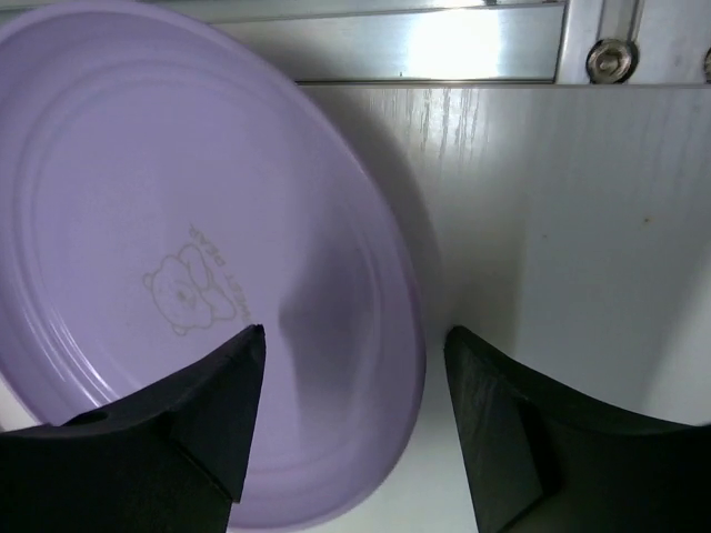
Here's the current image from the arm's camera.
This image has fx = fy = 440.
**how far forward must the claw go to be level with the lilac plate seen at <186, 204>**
3.9 cm

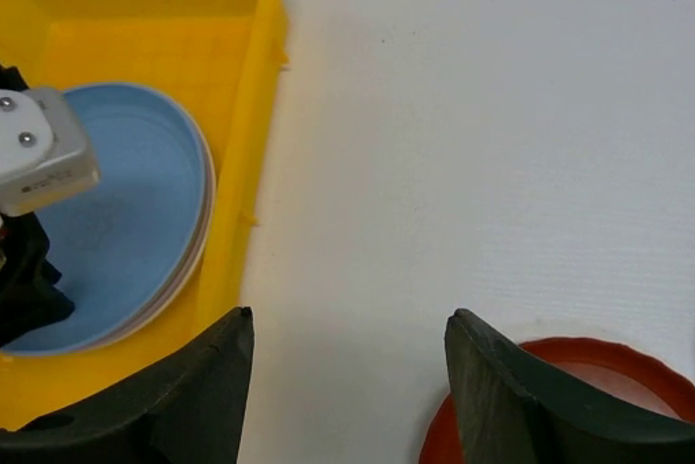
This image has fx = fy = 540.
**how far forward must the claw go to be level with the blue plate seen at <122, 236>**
16.3 cm

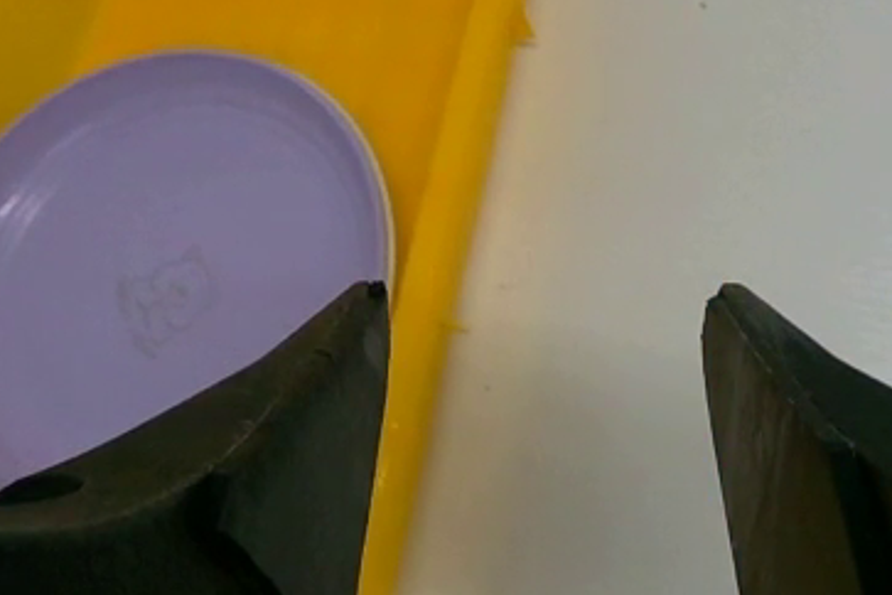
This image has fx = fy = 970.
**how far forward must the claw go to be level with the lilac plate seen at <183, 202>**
17.1 cm

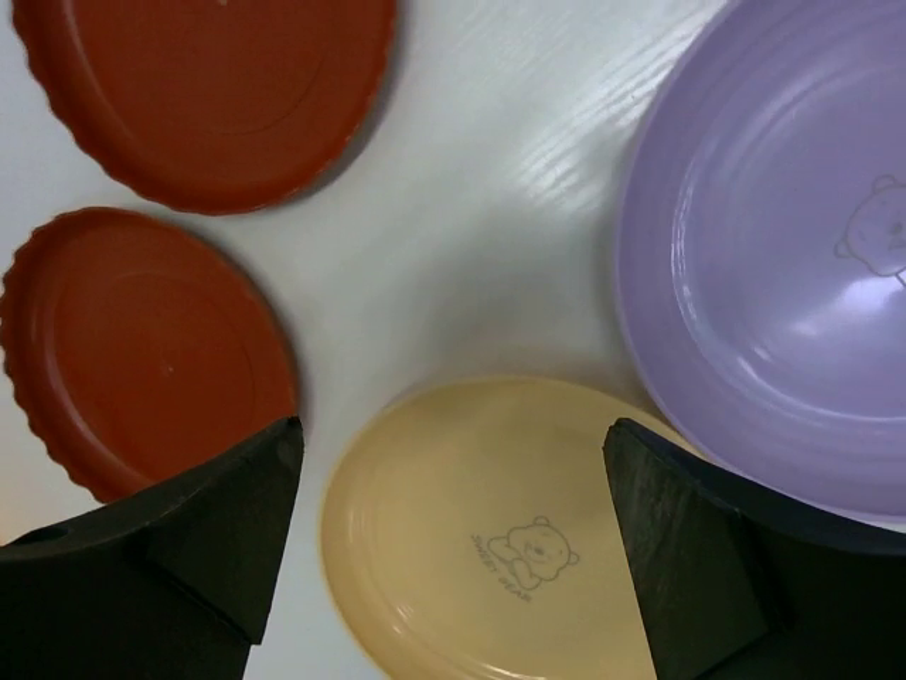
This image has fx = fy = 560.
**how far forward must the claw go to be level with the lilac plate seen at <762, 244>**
8.0 cm

